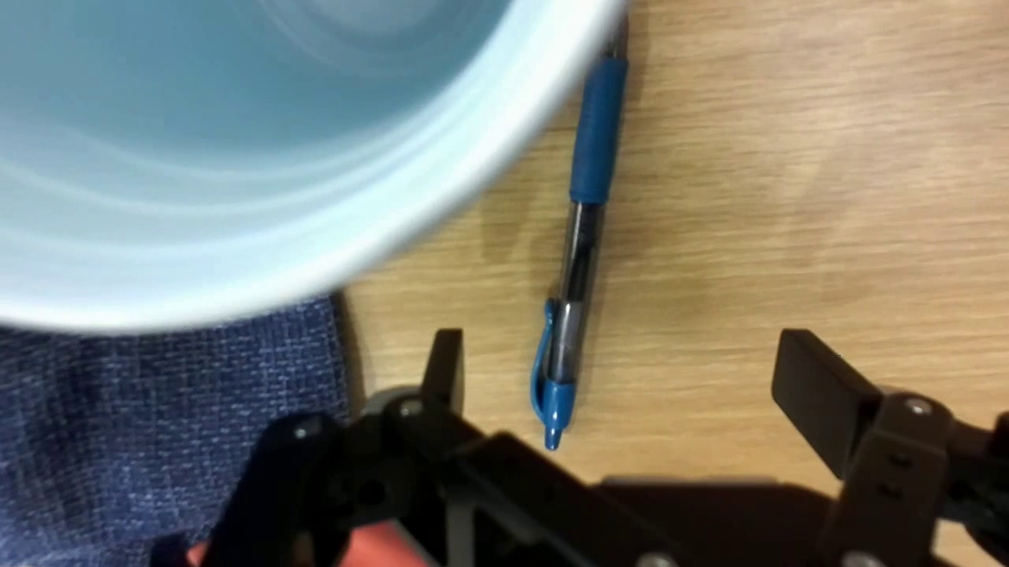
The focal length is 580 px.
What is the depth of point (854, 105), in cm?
15.9
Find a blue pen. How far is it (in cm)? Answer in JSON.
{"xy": [597, 138], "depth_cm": 15.4}
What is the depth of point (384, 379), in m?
0.195
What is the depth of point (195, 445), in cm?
18.3
